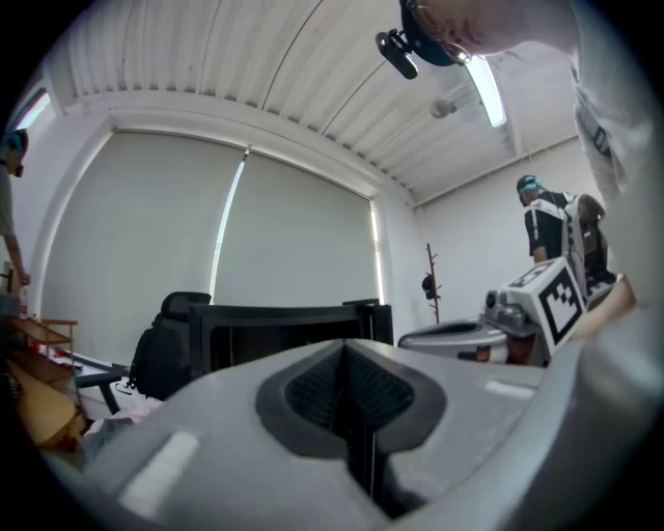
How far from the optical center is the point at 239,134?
1114 millimetres

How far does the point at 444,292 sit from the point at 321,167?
2496 millimetres

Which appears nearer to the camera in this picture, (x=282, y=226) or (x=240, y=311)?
(x=240, y=311)

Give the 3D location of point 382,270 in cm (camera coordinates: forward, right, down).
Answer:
(191.3, 57.3, 8.4)

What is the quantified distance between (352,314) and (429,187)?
2816 mm

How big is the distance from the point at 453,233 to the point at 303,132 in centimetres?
251.1

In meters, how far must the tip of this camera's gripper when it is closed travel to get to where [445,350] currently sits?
0.09

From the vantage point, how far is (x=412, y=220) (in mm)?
2442

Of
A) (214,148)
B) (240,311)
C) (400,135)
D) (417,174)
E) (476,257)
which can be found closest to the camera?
(240,311)

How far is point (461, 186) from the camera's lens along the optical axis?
2006mm

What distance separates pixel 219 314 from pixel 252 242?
3.687 ft

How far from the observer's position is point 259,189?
129.6cm

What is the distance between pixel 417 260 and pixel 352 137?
75.63 inches

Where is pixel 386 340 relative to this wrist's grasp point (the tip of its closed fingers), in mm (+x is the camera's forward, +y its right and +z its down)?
(224, 108, 127)

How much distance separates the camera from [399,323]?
170.4 cm

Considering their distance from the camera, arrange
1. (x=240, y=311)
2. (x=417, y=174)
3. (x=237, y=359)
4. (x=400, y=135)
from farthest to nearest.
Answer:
(x=417, y=174) → (x=400, y=135) → (x=237, y=359) → (x=240, y=311)

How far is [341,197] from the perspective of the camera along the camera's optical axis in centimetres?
186.4

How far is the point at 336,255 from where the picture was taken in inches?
64.29

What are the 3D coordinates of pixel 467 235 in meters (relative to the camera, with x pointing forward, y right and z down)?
(1.939, 1.971, -0.416)

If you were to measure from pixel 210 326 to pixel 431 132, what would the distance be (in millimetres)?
2399

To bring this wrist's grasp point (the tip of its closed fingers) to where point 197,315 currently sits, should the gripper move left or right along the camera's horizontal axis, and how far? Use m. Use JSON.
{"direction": "left", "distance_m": 0.225}

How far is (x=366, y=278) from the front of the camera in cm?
180.9

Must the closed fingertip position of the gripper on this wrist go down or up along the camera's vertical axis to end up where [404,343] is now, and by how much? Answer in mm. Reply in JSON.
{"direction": "down", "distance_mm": 30}

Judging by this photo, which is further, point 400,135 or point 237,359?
point 400,135

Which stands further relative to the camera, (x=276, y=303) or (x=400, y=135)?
(x=400, y=135)

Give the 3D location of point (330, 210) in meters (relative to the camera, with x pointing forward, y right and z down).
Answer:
(1.715, -0.070, -0.607)

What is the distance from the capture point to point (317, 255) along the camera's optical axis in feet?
4.93
